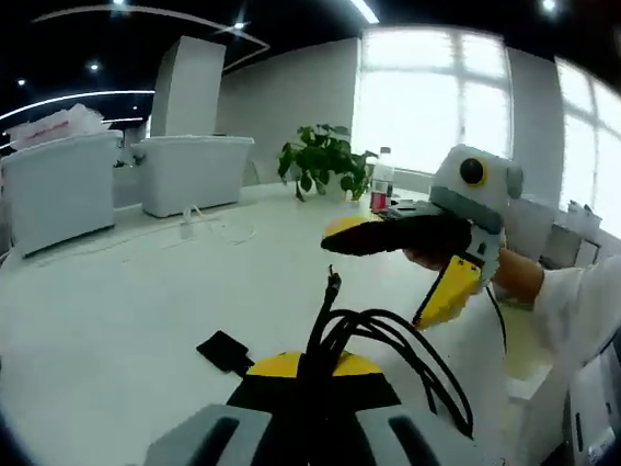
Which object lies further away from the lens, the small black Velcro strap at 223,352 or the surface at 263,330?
the surface at 263,330
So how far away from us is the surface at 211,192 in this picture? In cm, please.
approximately 72.5 cm
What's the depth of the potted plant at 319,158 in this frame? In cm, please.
approximately 84.5 cm
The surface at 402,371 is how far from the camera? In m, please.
approximately 0.173 m
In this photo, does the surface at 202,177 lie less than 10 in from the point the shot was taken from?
no
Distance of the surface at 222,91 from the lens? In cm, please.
approximately 359.7 cm
